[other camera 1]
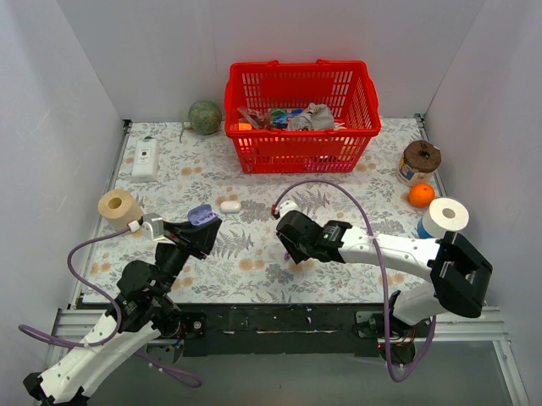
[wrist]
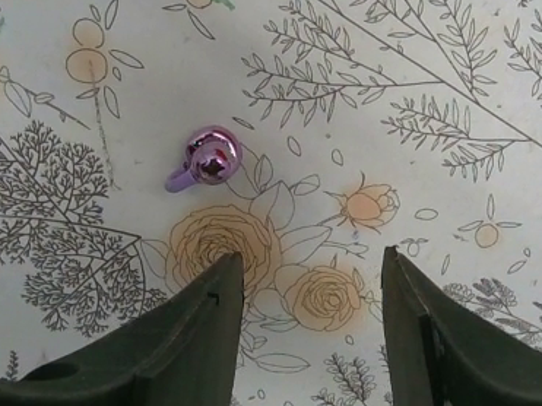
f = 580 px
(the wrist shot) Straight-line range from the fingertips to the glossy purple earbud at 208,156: 0.058 meters.
